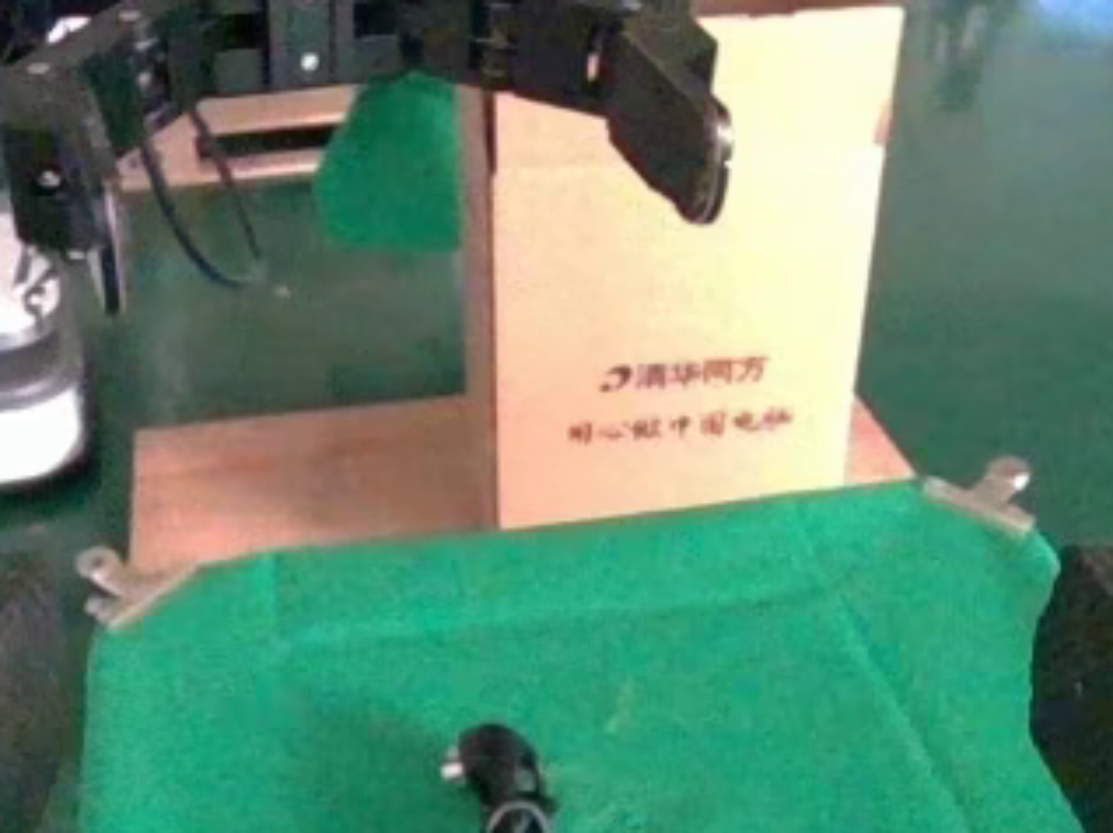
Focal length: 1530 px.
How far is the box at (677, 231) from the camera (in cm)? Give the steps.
True span: about 41.5 cm
Opposite edges: (467, 231), (873, 231)
Apparent span = 873 - 467 = 406 px
Distance from the camera = focal length * true span / apparent span = 1530 * 41.5 / 406 = 156.4 cm
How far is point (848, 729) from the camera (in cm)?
82.5
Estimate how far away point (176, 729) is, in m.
0.85
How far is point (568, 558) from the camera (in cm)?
96.5
